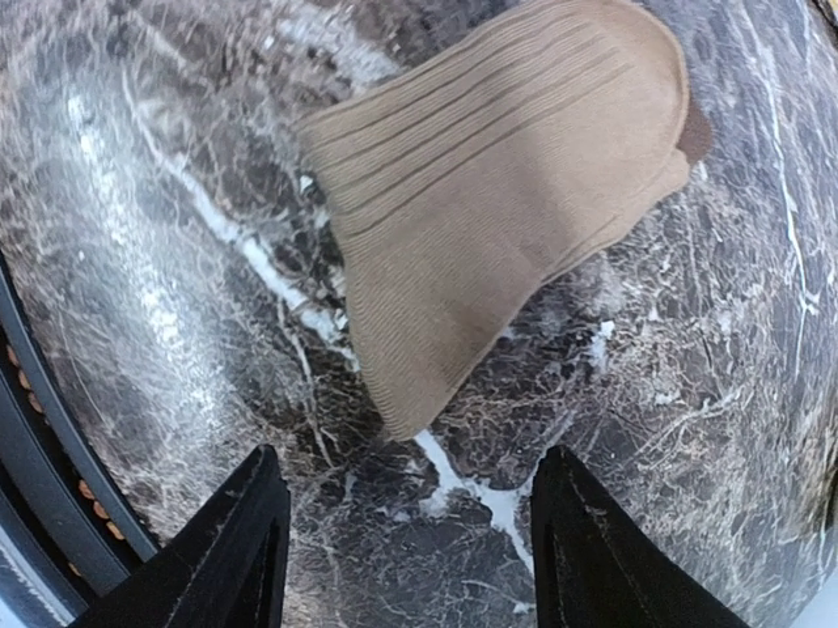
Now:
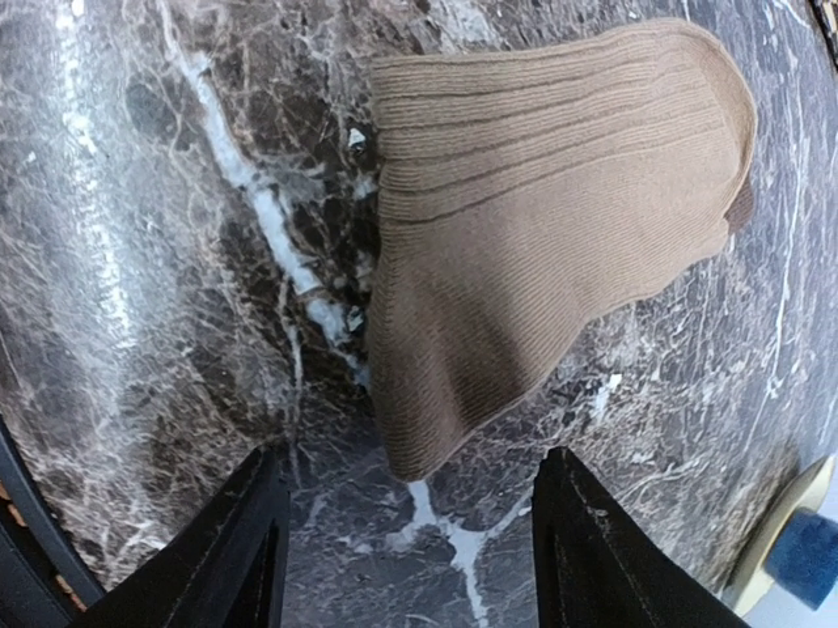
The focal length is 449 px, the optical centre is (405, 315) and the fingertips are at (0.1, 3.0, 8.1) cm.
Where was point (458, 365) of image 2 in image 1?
[426, 336]
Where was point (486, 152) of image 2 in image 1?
[394, 164]
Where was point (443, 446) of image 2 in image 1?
[426, 404]
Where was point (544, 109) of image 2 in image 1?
[431, 116]
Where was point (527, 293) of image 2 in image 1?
[472, 265]
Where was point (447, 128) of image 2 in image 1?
[357, 156]
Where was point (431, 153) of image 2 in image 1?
[352, 178]
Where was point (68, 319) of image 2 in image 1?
[130, 363]
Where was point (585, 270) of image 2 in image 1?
[530, 233]
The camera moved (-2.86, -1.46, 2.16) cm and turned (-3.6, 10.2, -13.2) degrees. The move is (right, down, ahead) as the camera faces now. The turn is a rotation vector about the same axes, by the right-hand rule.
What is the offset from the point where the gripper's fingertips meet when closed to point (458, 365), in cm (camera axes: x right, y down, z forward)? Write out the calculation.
Same point in image 1: (426, 336)
Lens distortion: small
Without the rotation = (426, 336) rotated by (3.6, -10.2, 13.2) degrees = (344, 303)
Disparity in x = 344 − 458 = -114 px
Pixels from centre = 344 − 405 = -61 px
Depth = (focal length × move right − pixels from centre × move ahead) / disparity = (449 × (-2.86) − (-61) × 2.16) / (-114) = (-1284.14 − (-131.76)) / (-114) = -1152.38 / (-114) = 10.1 cm
Right of the camera = (x − centre x) × depth / focal length = (458 − 405) × 10.1 / 449 = 1.2 cm
Down from the camera = (y − centre y) × depth / focal length = (365 − 315) × 10.1 / 449 = 1.1 cm
From the fingertips = (right, down, depth) − fingertips = (1.2, 1.1, 10.1) − (0.1, 3.0, 8.1) = (1.1, -1.9, 2.0) cm
If I closed now, would that point be between the fingertips? no
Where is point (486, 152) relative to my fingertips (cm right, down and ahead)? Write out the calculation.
Same point in image 1: (394, 164)
Lens distortion: small
Without the rotation = (394, 164) rotated by (3.6, -10.2, 13.2) degrees = (352, 122)
Disparity in x = 352 − 486 = -134 px
Pixels from centre = 352 − 405 = -53 px
Depth = (focal length × move right − pixels from centre × move ahead) / disparity = (449 × (-2.86) − (-53) × 2.16) / (-134) = (-1284.14 − (-114.48)) / (-134) = -1169.66 / (-134) = 8.7 cm
Right of the camera ≈ 1.7 cm
Down from the camera ≈ -3.4 cm
From the fingertips = (right, down, depth) − fingertips = (1.7, -3.4, 8.7) − (0.1, 3.0, 8.1) = (1.6, -6.4, 0.6) cm
If I closed now, would that point be between the fingertips? no
